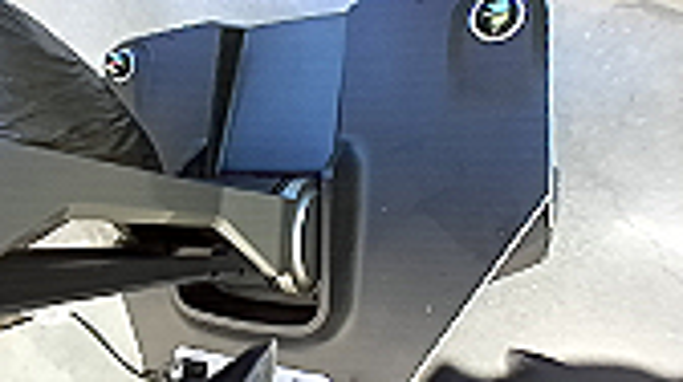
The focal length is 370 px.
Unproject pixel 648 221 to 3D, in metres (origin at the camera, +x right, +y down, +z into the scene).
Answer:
(0.490, 0.049, 0.581)

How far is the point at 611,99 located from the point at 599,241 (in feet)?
0.765

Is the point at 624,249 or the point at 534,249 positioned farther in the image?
the point at 624,249

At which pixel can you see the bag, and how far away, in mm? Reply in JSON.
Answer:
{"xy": [63, 103], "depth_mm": 313}

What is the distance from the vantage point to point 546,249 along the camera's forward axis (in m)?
0.393

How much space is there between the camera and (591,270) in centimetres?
60.4

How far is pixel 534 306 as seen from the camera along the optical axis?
24.68 inches

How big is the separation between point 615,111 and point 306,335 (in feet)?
1.942

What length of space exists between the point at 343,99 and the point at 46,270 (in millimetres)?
316

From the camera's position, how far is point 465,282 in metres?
0.373

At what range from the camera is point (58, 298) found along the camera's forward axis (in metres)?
0.202

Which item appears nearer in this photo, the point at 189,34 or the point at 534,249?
the point at 534,249

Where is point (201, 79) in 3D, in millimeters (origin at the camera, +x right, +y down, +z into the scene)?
(-192, -154, 505)

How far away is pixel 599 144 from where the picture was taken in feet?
1.966

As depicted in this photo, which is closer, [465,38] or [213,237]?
[213,237]

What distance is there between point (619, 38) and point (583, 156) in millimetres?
193

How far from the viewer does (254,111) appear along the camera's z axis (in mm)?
480

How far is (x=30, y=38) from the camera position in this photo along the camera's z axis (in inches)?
11.93
